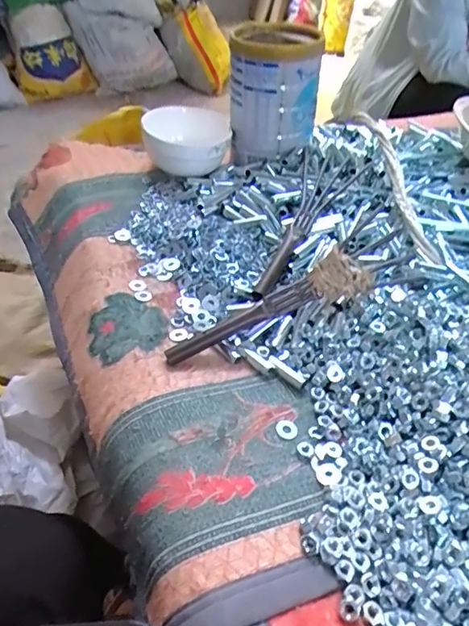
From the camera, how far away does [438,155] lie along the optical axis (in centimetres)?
74.7

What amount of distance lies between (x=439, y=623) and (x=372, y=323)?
0.795 ft

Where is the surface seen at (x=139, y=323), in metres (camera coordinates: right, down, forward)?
(-0.097, 0.011, 0.514)

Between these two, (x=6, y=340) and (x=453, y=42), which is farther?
(x=453, y=42)

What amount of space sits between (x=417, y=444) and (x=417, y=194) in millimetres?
414

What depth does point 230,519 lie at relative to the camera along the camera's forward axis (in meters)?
0.36

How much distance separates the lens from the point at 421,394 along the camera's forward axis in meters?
0.41

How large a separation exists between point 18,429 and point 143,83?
1.94 metres

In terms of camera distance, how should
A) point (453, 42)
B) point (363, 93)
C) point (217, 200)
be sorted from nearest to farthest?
point (217, 200), point (453, 42), point (363, 93)

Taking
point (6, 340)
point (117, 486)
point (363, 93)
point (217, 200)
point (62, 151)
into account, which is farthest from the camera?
point (363, 93)

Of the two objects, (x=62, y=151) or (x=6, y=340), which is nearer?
(x=62, y=151)

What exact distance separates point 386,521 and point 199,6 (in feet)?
8.34

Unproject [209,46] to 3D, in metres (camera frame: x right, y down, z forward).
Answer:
(-0.124, -1.345, 2.542)

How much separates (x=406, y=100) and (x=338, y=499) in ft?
4.06

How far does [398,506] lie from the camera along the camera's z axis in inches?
14.76

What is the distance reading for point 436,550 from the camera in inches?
13.87

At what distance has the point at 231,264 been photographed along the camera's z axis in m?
0.57

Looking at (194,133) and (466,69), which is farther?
(466,69)

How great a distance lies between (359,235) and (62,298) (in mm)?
368

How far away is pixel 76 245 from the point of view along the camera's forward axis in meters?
0.62

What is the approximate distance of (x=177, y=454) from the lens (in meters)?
0.40

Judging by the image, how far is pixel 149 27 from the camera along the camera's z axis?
230.3 centimetres

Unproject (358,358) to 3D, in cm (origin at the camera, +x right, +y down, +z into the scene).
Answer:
(11.4, 4.2, 46.3)
